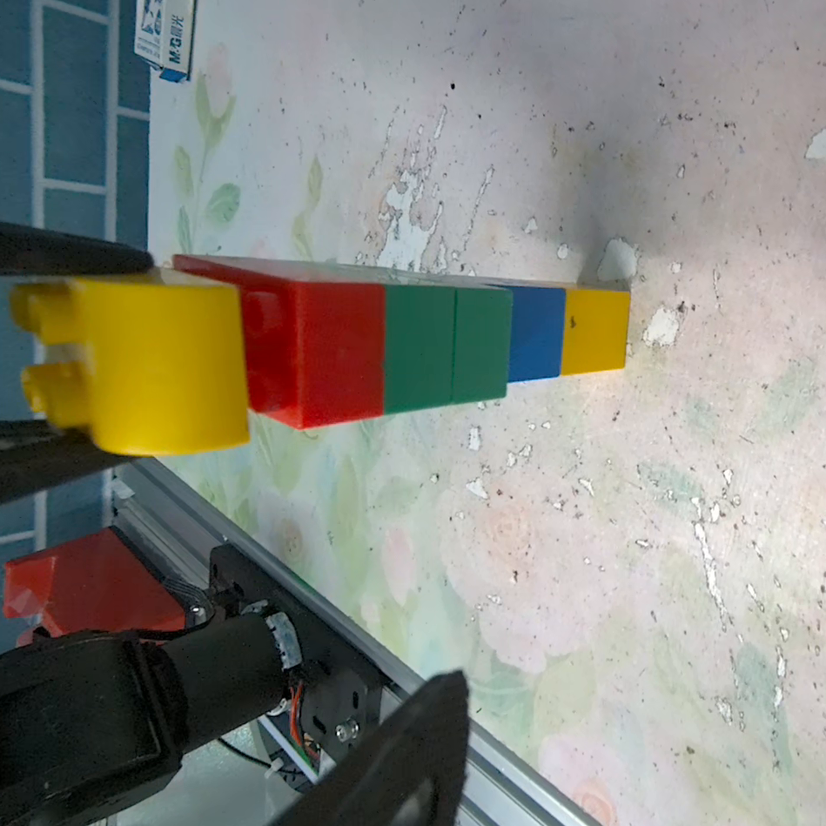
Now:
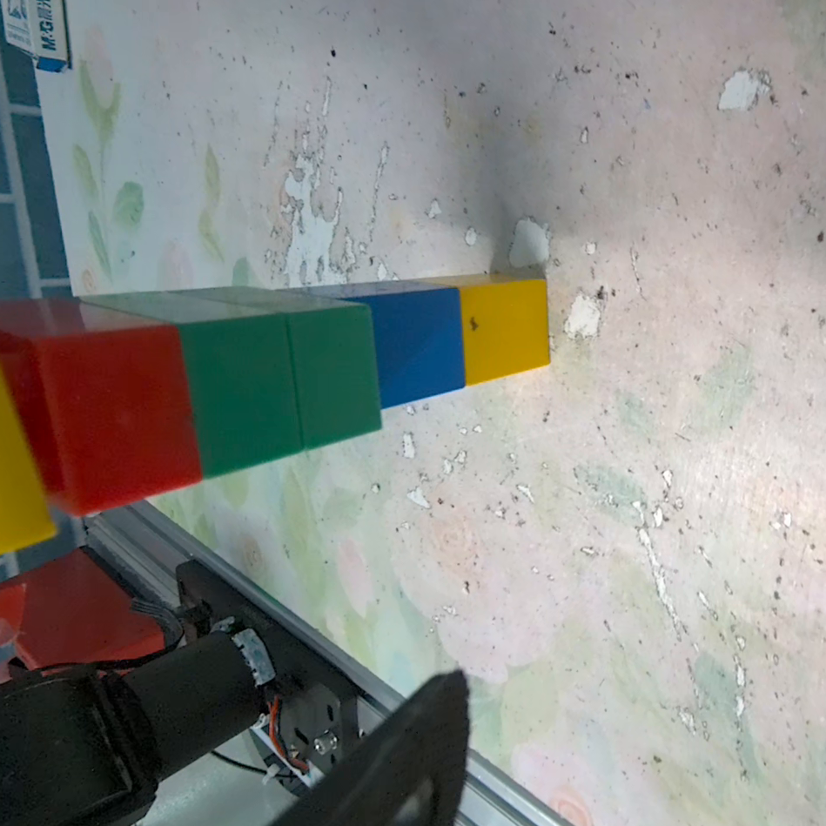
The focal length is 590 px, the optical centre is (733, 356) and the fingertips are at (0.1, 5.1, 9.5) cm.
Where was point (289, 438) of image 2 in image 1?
[443, 391]
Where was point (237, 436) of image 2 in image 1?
[409, 382]
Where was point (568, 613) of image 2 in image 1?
[616, 603]
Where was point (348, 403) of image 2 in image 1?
[487, 370]
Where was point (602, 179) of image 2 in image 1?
[693, 209]
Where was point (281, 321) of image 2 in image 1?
[452, 292]
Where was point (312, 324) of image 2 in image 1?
[472, 299]
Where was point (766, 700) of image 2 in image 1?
[804, 690]
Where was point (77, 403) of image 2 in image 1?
[313, 333]
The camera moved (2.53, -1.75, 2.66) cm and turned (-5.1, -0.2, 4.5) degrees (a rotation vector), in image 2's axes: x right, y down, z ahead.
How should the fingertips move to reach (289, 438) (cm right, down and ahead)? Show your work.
Same point in image 1: (443, 391)
Lens distortion: small
Corrected for the turn = (443, 391) rotated by (5.1, 0.2, -4.5) degrees = (448, 361)
Parallax in x = 448 - 289 = 159 px
Pixels from centre = 448 - 733 = -285 px
Depth = (focal length · move right - pixels from centre · move ahead) / parallax = (590 · 2.53 - (-285) · 2.66) / 159 = (1492.7 - (-758.1)) / 159 = 2250.8 / 159 = 14.2 cm
Right of the camera ≈ -10.7 cm
Down from the camera ≈ 1.8 cm
From the fingertips = (right, down, depth) - fingertips = (-10.7, 1.8, 14.2) - (0.1, 5.1, 9.5) = (-10.8, -3.3, 4.7) cm
Between the fingers? no
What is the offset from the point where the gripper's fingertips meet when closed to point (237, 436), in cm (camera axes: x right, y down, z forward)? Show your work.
Same point in image 1: (409, 382)
Lens distortion: small
Corrected for the turn = (409, 382) rotated by (5.1, 0.2, -4.5) degrees = (413, 355)
Parallax in x = 413 - 237 = 176 px
Pixels from centre = 413 - 733 = -320 px
Depth = (focal length · move right - pixels from centre · move ahead) / parallax = (590 · 2.53 - (-320) · 2.66) / 176 = (1492.7 - (-851.2)) / 176 = 2343.9 / 176 = 13.3 cm
Right of the camera = (x - centre x) · depth / focal length = (237 - 733) · 13.3 / 590 = -11.2 cm
Down from the camera = (y - centre y) · depth / focal length = (436 - 356) · 13.3 / 590 = 1.8 cm
From the fingertips = (right, down, depth) - fingertips = (-11.2, 1.8, 13.3) - (0.1, 5.1, 9.5) = (-11.3, -3.3, 3.8) cm
Between the fingers? no
